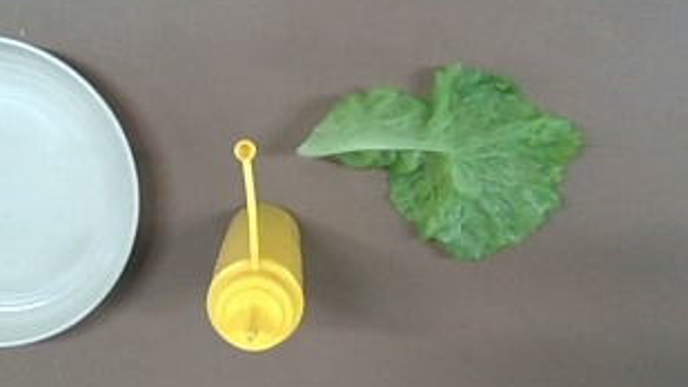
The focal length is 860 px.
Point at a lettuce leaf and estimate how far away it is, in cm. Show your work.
Location: (475, 159)
Opposite edges: (368, 91), (547, 215)
Size in the image = sqrt((547 - 368)^2 + (215 - 91)^2) = 218 px
Actual size ≈ 14.0 cm
Distance = focal length * actual size / size in the image = 860 * 14.0 / 218 = 55.2 cm
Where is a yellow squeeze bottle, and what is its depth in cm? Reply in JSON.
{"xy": [257, 288], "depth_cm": 41.5}
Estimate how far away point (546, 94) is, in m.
0.546
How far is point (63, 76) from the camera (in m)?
0.524
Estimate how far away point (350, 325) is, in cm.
57.4
